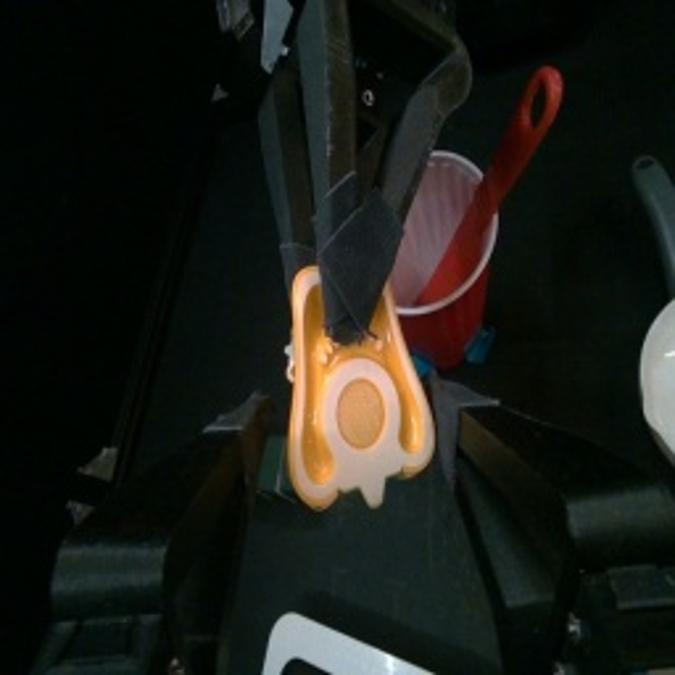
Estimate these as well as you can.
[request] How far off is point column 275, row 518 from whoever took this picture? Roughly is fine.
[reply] Approximately 34 cm.
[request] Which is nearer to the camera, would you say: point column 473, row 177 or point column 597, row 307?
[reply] The nearer one is point column 473, row 177.
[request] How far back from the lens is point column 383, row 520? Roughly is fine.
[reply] Maybe 31 cm.
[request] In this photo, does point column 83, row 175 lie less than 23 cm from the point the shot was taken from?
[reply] no
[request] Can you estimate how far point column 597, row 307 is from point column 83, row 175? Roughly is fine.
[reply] 44 cm or so.
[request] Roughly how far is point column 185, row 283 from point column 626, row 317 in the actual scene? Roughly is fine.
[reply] approx 40 cm
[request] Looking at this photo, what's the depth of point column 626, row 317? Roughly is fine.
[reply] It's roughly 28 cm from the lens.
